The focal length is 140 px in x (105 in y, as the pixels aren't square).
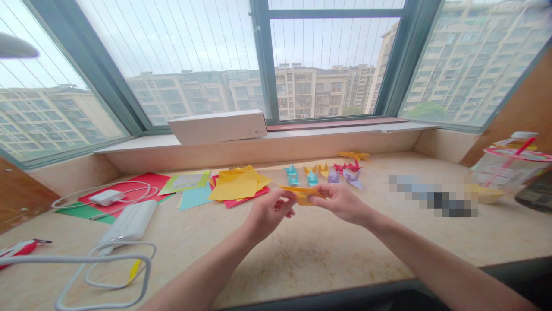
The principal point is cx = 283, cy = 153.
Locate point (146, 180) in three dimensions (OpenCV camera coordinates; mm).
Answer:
(-587, 155, 587)

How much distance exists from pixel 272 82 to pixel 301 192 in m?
0.724

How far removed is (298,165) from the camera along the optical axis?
0.657 metres

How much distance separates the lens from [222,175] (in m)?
0.518

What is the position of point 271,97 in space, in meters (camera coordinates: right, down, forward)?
(-0.061, -0.400, 0.740)

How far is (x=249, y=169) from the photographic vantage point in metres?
0.562

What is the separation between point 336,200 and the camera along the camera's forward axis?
9.92 inches

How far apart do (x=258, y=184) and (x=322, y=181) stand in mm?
240

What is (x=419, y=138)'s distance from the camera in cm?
70.9

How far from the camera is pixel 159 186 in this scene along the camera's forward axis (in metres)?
0.523

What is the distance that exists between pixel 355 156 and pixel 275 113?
529mm

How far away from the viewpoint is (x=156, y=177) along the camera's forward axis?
0.604 metres

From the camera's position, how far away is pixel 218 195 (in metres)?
0.437

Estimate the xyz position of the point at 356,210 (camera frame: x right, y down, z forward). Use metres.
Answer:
(0.126, 0.130, 0.232)

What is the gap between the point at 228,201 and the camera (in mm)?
412

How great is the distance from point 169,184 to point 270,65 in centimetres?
83.3

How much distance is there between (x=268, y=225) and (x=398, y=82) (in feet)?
3.723
